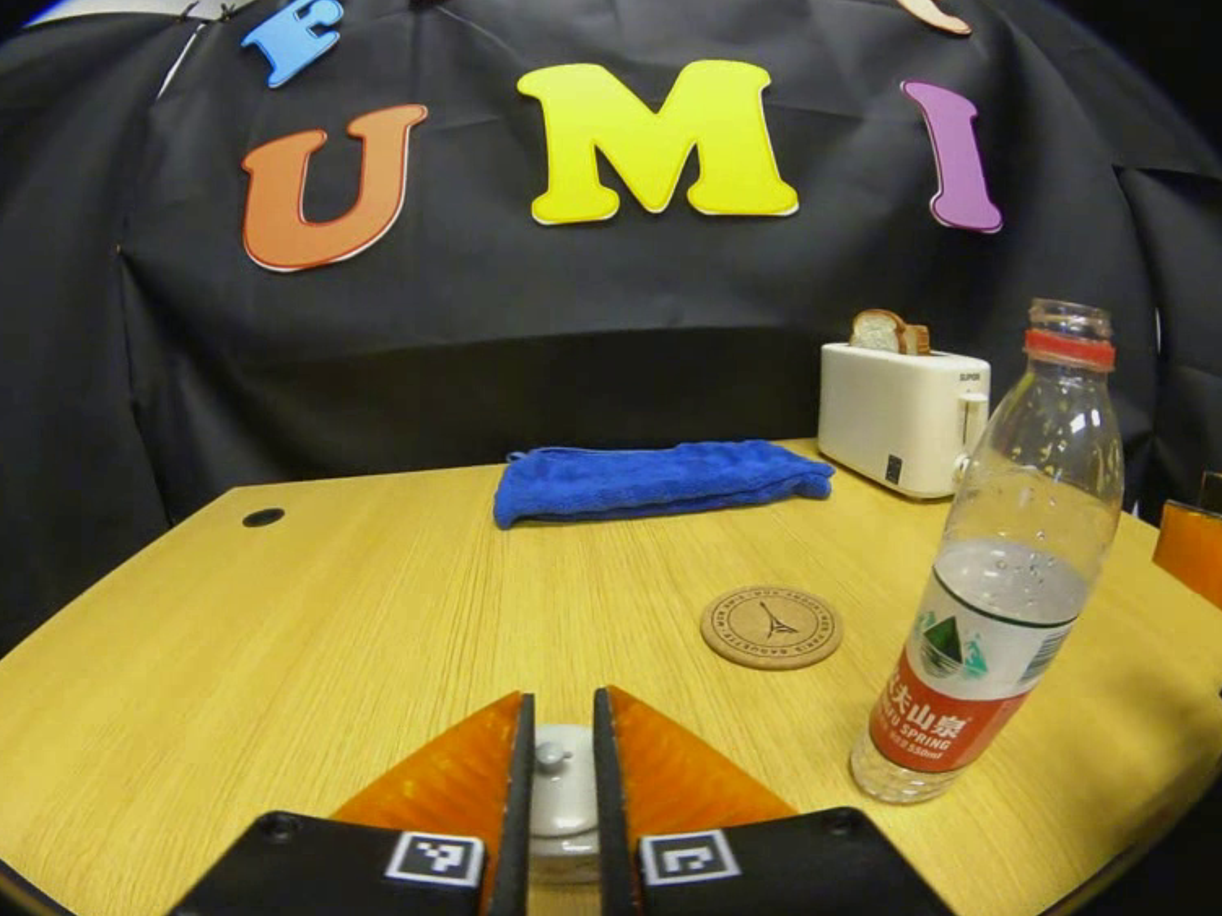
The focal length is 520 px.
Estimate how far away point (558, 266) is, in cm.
57.8
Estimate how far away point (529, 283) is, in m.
0.59
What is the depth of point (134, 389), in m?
0.61
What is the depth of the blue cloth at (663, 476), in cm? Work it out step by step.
True span: about 33.9 cm
Edge pixels: (496, 490), (820, 463)
Apparent span = sqrt((820 - 496)^2 + (490 - 463)^2) = 325 px
Distance from the camera = focal length * true span / apparent span = 520 * 33.9 / 325 = 54.2 cm
